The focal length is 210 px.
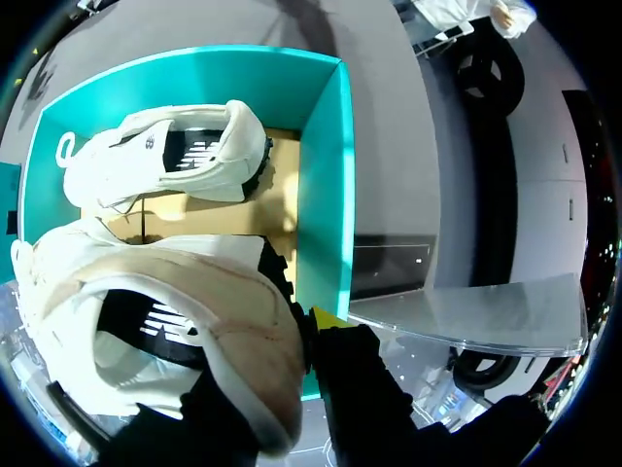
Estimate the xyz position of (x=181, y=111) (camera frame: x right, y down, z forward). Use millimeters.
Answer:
(-111, -110, 137)

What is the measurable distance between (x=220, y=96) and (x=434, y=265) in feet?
1.453

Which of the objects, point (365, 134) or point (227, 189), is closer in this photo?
point (227, 189)

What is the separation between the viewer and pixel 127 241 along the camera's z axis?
207 millimetres

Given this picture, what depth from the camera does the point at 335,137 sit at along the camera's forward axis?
0.145 m

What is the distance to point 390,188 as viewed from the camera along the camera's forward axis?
0.306 m

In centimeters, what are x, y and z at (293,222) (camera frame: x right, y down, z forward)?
(-1.4, -1.4, 26.4)

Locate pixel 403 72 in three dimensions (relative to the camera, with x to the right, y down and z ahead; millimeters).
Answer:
(214, -344, 302)

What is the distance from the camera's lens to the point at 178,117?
5.68 inches

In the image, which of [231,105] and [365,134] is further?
[365,134]

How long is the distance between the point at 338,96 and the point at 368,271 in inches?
9.95

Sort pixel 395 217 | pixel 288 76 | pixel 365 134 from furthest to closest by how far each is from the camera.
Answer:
pixel 395 217 > pixel 365 134 > pixel 288 76

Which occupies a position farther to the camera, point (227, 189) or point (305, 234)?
point (305, 234)

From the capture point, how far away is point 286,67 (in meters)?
0.132

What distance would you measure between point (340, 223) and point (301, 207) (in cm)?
10.8

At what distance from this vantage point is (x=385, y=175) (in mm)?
302

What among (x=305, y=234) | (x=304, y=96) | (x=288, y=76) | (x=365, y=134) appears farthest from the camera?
(x=365, y=134)

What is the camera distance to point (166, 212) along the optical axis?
221 millimetres

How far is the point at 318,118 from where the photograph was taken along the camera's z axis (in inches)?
7.21

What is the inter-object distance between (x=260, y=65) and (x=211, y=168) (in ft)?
0.322

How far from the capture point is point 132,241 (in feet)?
0.687

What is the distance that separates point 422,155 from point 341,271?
12.55 inches

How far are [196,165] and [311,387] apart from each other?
0.241 meters
